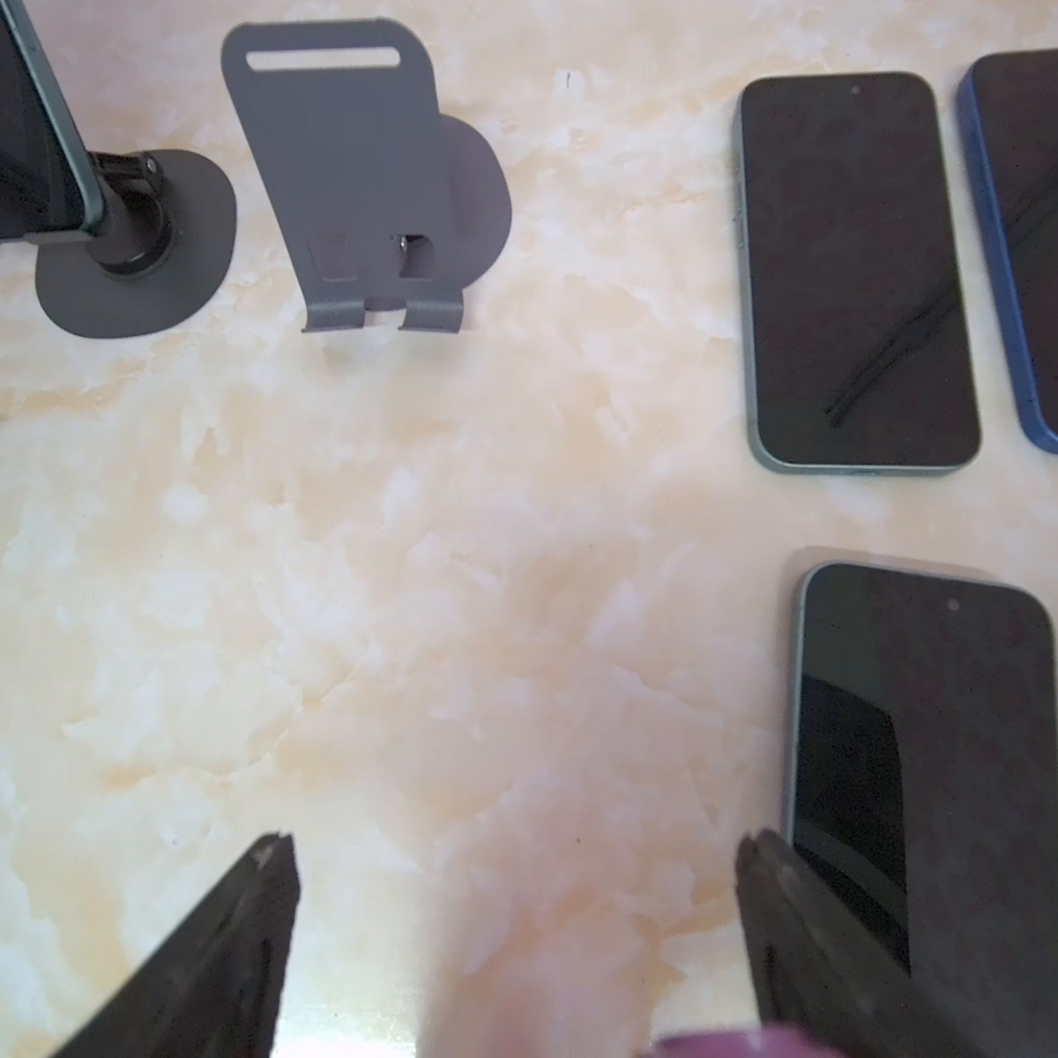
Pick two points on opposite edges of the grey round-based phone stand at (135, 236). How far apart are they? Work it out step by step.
True size ≈ 6.7 cm
Edge pixels: (135, 155), (135, 335)
Size in pixels = 335 - 155 = 180 px
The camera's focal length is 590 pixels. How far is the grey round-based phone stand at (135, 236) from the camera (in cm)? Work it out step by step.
Depth = focal length · true size / size in pixels = 590 · 6.7 / 180 = 22.0 cm
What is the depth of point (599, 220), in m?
0.227
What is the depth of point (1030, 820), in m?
0.162
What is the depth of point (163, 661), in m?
0.197
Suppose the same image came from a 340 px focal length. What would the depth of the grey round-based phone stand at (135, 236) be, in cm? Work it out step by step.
Depth = focal length · true size / size in pixels = 340 · 6.7 / 180 = 12.7 cm
